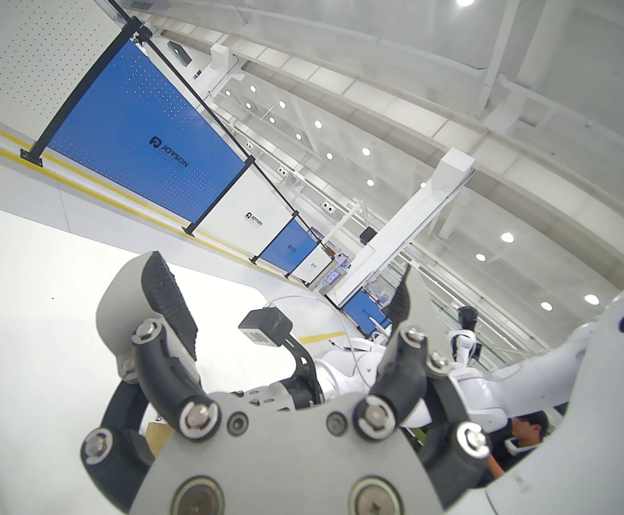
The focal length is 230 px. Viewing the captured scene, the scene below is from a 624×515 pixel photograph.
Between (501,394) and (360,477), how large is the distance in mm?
599

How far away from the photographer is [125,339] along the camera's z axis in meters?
0.09

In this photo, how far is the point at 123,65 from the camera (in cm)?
145.4

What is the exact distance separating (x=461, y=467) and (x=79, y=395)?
0.34m

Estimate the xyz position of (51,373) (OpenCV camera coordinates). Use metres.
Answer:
(-0.264, 0.123, 0.229)

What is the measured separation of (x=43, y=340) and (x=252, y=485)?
343 mm

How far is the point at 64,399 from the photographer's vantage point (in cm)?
22.1

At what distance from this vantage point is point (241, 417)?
0.07m

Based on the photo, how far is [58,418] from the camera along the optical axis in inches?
8.07

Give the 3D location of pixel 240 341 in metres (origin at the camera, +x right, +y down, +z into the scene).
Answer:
(-0.136, 0.199, 0.572)

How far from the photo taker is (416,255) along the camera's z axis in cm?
708.4

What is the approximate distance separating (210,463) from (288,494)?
0.071 feet

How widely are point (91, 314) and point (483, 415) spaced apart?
722mm

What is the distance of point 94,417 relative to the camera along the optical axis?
23.2 cm

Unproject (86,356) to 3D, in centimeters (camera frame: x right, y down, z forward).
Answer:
(-26.0, 11.9, 27.4)

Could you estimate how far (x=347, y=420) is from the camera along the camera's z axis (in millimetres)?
66

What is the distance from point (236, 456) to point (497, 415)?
0.62 m

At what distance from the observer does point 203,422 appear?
6.4 centimetres
